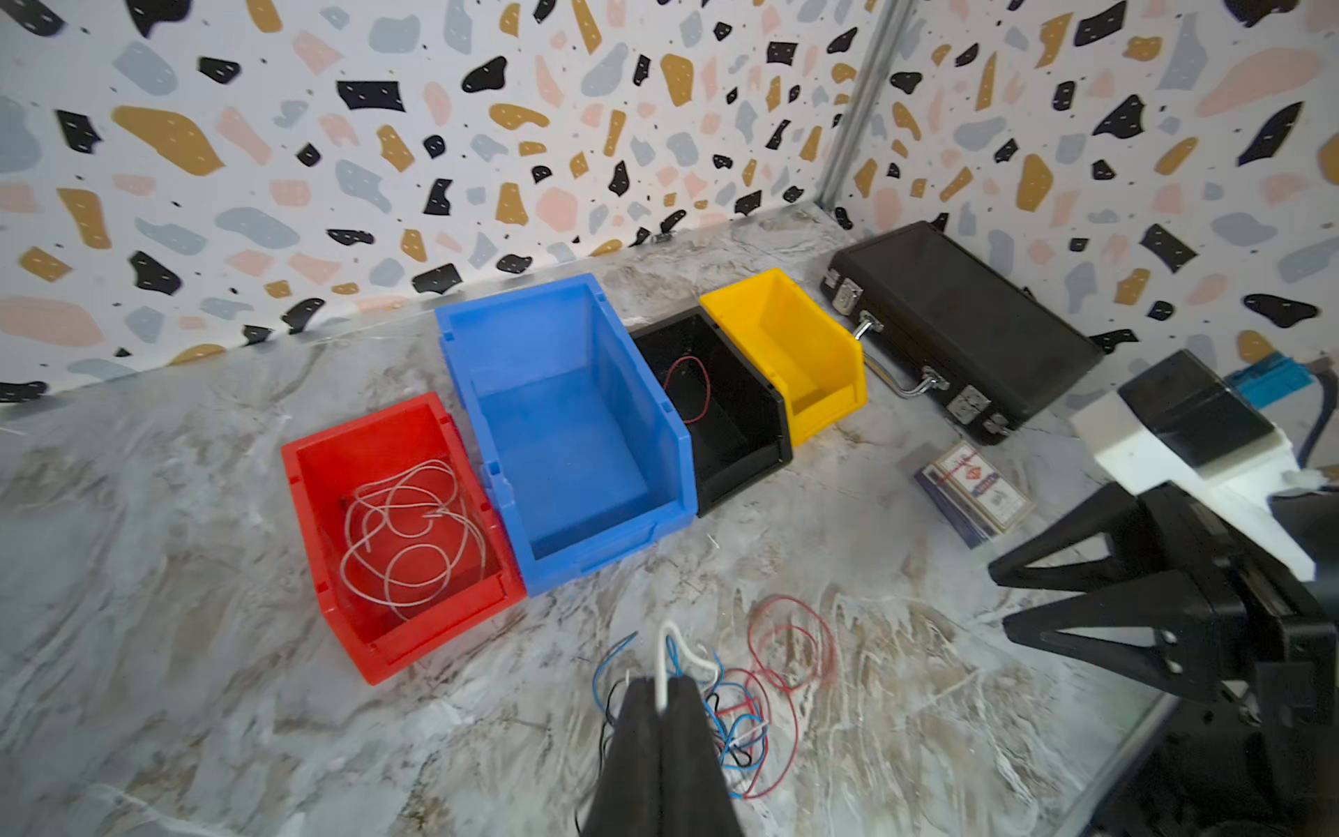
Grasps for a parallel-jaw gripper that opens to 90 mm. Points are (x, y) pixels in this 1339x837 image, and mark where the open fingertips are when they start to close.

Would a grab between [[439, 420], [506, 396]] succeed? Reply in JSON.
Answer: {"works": true}

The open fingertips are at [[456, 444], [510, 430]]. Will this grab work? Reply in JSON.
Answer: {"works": true}

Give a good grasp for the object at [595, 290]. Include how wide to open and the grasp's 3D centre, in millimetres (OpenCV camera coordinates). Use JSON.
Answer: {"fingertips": [[462, 442], [503, 430]], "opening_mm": 32, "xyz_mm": [-146, 1, 384]}

